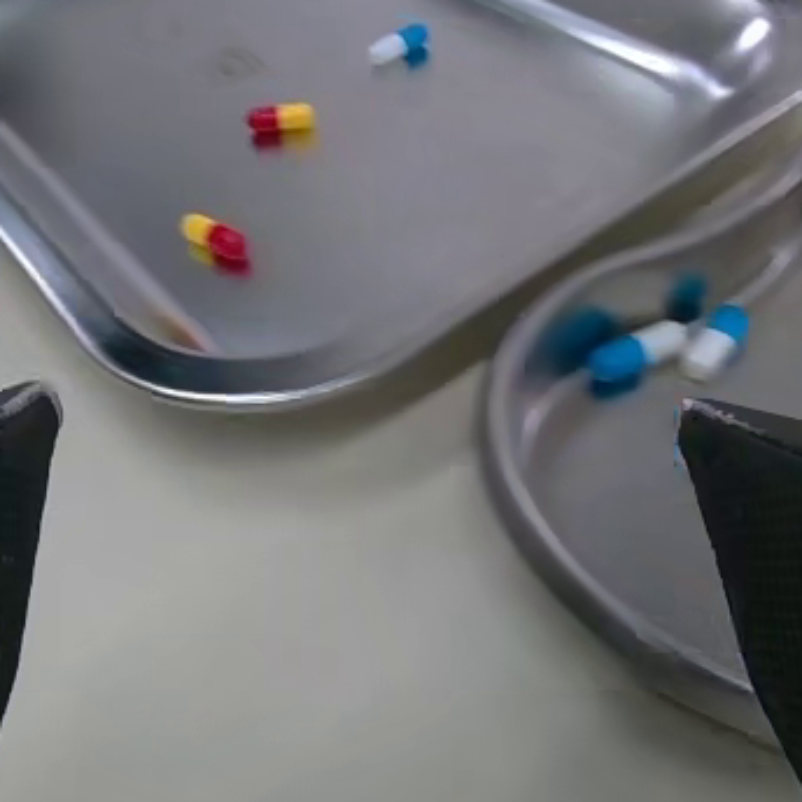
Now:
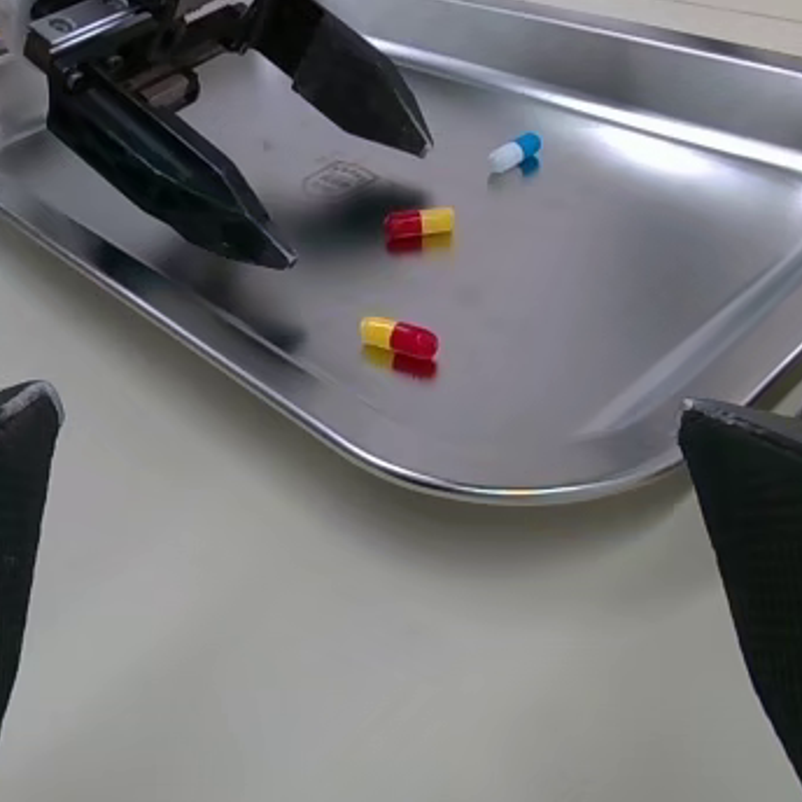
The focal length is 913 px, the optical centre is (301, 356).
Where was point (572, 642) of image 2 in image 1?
[277, 527]
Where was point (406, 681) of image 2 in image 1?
[135, 551]
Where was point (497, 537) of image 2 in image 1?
[249, 431]
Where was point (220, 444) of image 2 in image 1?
[47, 332]
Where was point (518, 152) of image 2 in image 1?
[401, 45]
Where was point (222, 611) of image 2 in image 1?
hidden
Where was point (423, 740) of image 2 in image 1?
[132, 600]
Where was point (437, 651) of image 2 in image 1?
[166, 527]
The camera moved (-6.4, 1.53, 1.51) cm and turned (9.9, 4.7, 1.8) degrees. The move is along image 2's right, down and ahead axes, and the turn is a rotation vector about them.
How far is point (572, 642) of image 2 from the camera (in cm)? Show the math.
Match in image 1: (277, 527)
Lens distortion: small
Without the rotation = (277, 527) rotated by (-9.9, -4.7, -1.8) degrees = (207, 701)
Parallax in x = 207 - 572 = -365 px
Pixels from centre = 207 - 301 = -94 px
Depth = (focal length · move right - pixels from centre · move ahead) / parallax = (913 · (-6.4) - (-94) · 1.51) / (-365) = (-5843.2 - (-141.94)) / (-365) = -5701.26 / (-365) = 15.6 cm
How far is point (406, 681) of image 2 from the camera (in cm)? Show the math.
Match in image 1: (135, 551)
Lens distortion: small
Without the rotation = (135, 551) rotated by (-9.9, -4.7, -1.8) degrees = (54, 737)
Parallax in x = 54 - 406 = -352 px
Pixels from centre = 54 - 301 = -247 px
Depth = (focal length · move right - pixels from centre · move ahead) / parallax = (913 · (-6.4) - (-247) · 1.51) / (-352) = (-5843.2 - (-372.97)) / (-352) = -5470.23 / (-352) = 15.5 cm
